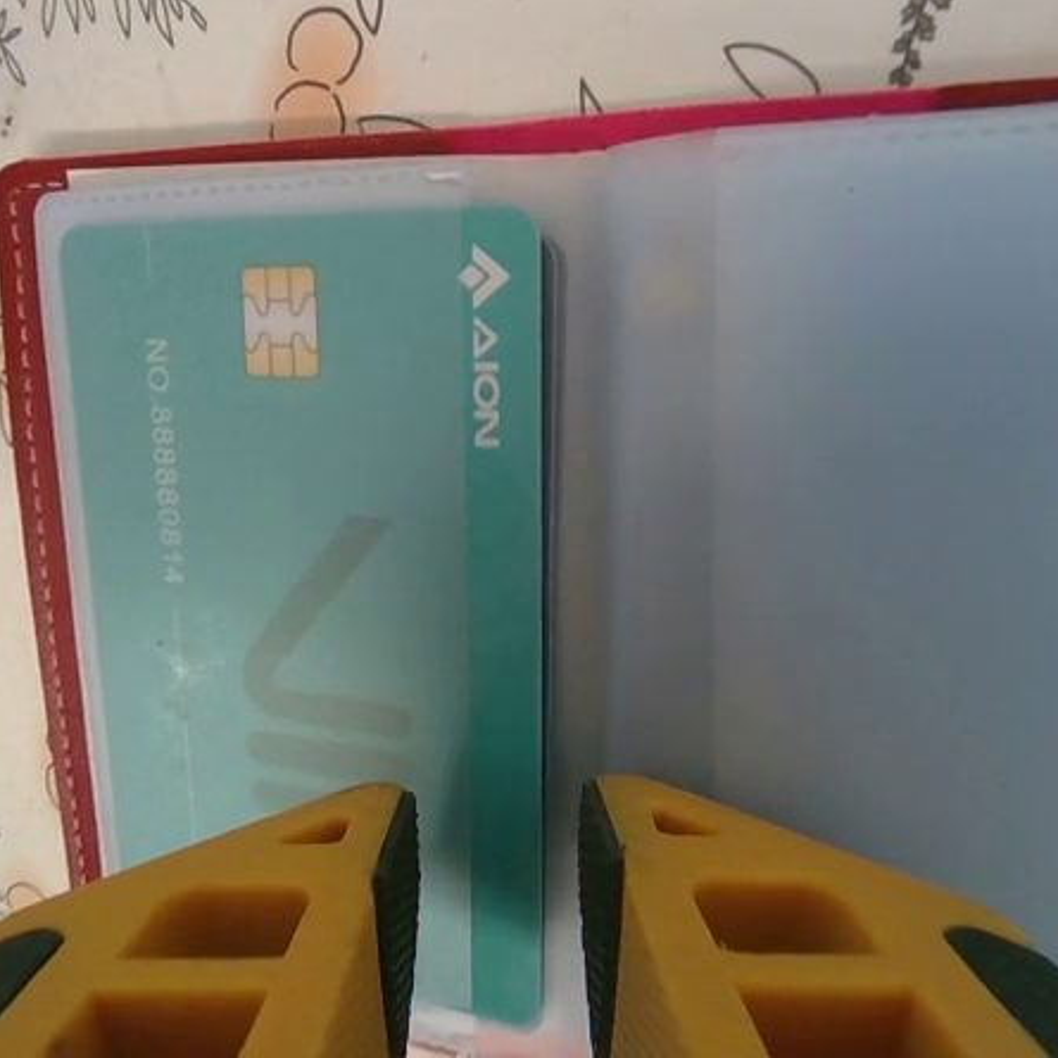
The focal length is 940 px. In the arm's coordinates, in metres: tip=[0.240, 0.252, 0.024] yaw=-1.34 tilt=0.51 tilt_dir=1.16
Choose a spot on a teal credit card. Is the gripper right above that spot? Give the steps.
Teal credit card: at (303, 631)
Where the gripper would land: (515, 809)
Offset right in the image ≈ -0.024 m
Offset up in the image ≈ 0.017 m
Image right, in the arm's axes = (cos(yaw), sin(yaw)) = (cos(-1.34), sin(-1.34)) = (0.229, -0.973)
Image up, in the arm's axes = (-sin(yaw), cos(yaw)) = (0.973, 0.229)
Move = offset right × image right + offset up × image up = -0.024 × (0.229, -0.973) + 0.017 × (0.973, 0.229) = (0.011, 0.027) m
Goal = tip + move = (0.240, 0.252) + (0.011, 0.027) = (0.251, 0.279) m
Length of the move = √(0.011² + 0.027²) = 0.029 m
Lined up (within 0.02 m)? 0.029 ≥ 0.02, so no
